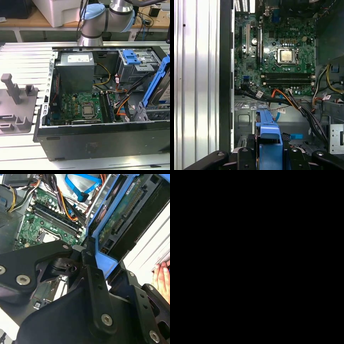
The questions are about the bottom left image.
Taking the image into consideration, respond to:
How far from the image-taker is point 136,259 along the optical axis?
0.472 meters

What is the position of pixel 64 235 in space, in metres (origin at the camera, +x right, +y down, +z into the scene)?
(-0.061, -0.073, 0.431)

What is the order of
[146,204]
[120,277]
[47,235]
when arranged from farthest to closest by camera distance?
[47,235]
[120,277]
[146,204]

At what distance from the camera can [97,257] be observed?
0.128m

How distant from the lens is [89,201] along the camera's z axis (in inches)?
12.94

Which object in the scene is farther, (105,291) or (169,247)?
(169,247)

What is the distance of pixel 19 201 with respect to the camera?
398mm

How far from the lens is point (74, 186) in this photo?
217mm

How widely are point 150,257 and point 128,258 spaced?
0.076m

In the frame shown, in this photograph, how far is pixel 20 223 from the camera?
17.11 inches

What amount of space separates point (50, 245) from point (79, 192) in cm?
14.6

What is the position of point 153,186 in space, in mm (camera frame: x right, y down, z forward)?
(50, -53, 98)

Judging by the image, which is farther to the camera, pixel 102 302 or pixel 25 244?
pixel 25 244

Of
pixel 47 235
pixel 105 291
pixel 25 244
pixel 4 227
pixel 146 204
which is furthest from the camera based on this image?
pixel 25 244

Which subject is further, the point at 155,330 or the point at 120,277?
the point at 120,277

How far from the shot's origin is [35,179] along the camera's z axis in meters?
0.336

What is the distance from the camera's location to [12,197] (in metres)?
0.400

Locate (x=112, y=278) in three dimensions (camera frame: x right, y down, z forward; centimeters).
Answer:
(2.8, 1.9, 13.9)

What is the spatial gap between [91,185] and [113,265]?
310 mm

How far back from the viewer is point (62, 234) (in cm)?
43.3

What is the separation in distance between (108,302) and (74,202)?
0.314 meters

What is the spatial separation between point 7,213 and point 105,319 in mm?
419

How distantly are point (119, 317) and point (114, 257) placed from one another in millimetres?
67
